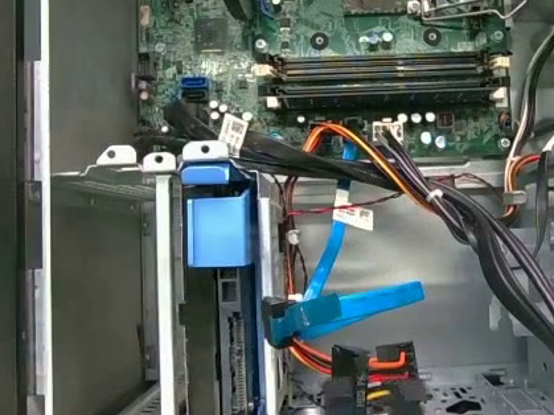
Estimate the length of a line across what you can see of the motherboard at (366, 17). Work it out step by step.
True size ≈ 24.0 cm
Edges: (139, 17), (511, 17)
Size in pixels = 511 - 139 = 372 px
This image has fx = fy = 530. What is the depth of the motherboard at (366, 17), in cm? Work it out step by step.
Depth = focal length × true size / size in pixels = 530 × 24.0 / 372 = 34.2 cm
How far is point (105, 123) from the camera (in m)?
0.275
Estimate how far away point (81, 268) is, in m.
0.257
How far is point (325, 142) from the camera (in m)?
0.325
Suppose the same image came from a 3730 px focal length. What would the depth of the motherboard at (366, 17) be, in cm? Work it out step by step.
Depth = focal length × true size / size in pixels = 3730 × 24.0 / 372 = 240.6 cm
